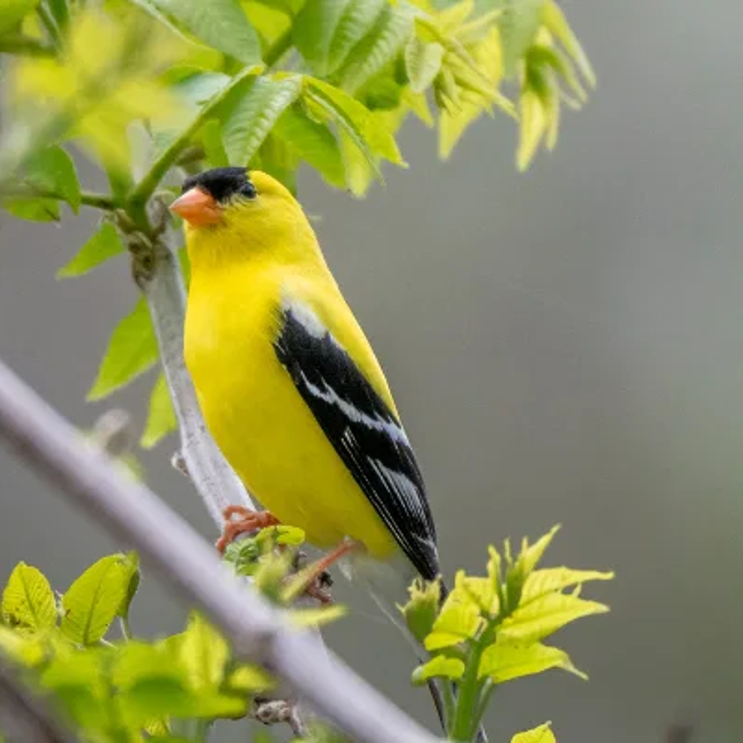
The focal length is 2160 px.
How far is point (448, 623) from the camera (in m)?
0.28
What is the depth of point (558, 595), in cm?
27.8
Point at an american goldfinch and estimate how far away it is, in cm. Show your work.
Pixel: (298, 387)
Edge pixels: (205, 171), (435, 699)
Apparent size = sqrt((435 - 205)^2 + (699 - 171)^2) = 576 px
True size: about 12.6 cm
Distance = focal length * true size / apparent size = 2160 * 12.6 / 576 = 47.2 cm
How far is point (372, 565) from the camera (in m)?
0.48
